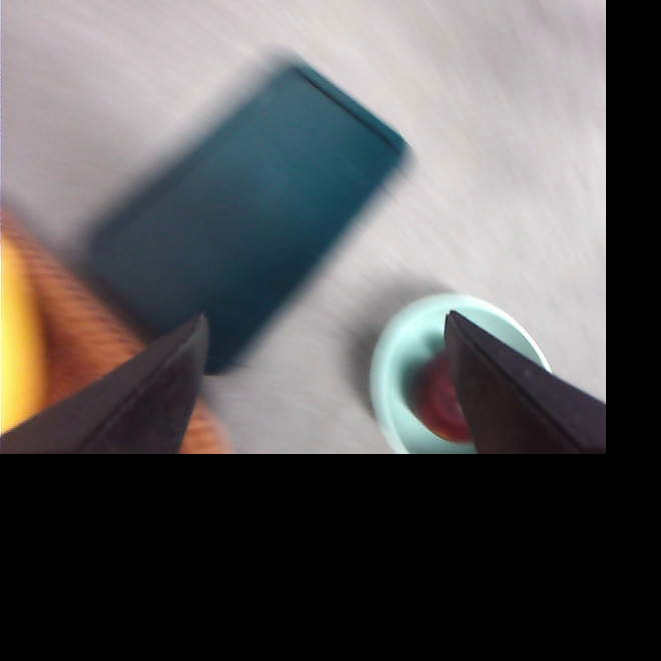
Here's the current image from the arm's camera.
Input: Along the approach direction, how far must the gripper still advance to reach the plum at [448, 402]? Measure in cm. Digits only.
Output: 12.7
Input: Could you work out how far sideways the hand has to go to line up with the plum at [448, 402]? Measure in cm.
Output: 7.6 to the right
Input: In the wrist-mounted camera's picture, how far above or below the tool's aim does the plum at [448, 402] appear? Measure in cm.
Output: 14.2 down
